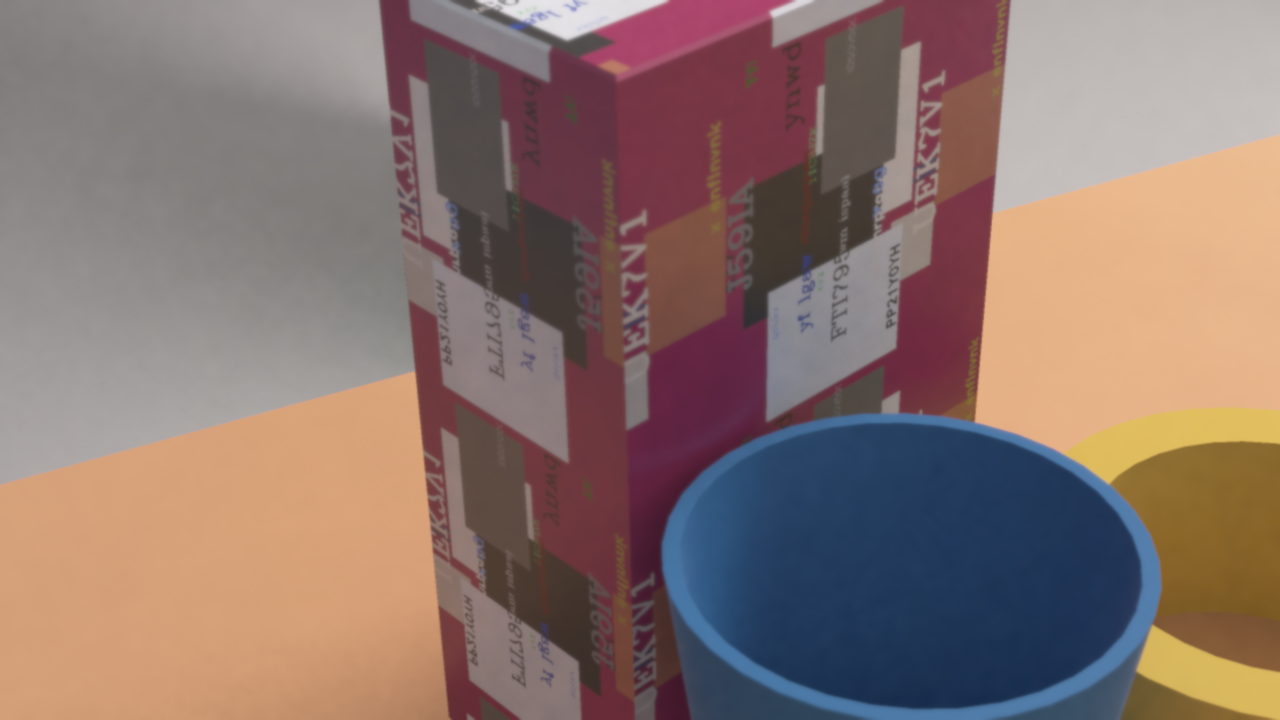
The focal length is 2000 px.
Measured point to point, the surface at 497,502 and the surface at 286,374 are 57.2 in apart.
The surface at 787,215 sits 13.7 in from the camera.
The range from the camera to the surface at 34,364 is 72.0 in.
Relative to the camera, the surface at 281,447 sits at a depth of 20.6 in.
